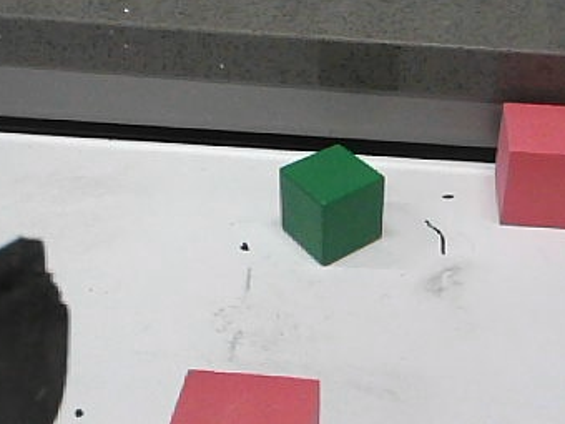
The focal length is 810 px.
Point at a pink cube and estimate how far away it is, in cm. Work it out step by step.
Location: (549, 153)
Edge pixels: (545, 226), (554, 105)
Span in the image = √((554 − 545)² + (226 − 105)²) = 121 px
Real span ≈ 8.1 cm
Depth = focal length × real span ÷ span in the image = 810 × 8.1 ÷ 121 = 54.2 cm
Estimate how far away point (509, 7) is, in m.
0.61
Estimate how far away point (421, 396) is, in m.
0.42
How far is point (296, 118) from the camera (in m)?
0.60
